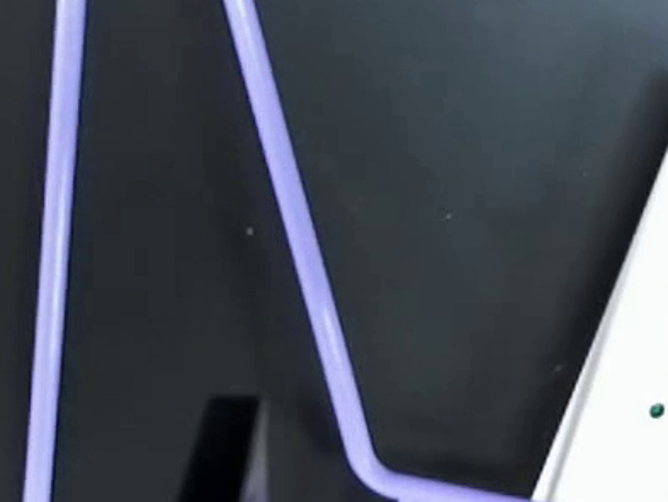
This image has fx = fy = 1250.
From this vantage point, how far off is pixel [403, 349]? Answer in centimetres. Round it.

36 centimetres

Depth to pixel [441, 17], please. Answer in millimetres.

337 millimetres

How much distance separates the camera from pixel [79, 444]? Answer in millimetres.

356 millimetres

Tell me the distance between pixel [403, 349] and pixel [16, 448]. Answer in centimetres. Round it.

11 centimetres

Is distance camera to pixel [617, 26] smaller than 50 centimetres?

yes

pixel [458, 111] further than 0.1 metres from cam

yes

